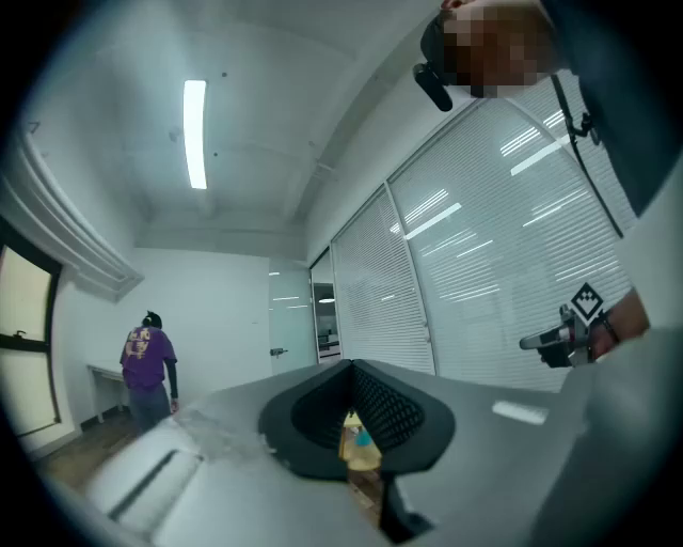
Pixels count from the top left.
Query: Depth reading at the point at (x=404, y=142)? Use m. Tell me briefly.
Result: 1.05 meters or so.
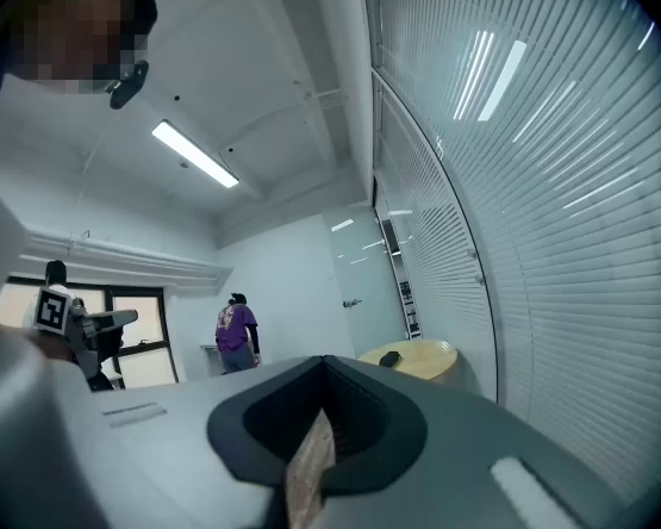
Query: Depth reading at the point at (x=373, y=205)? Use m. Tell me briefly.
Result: 2.59 meters or so.
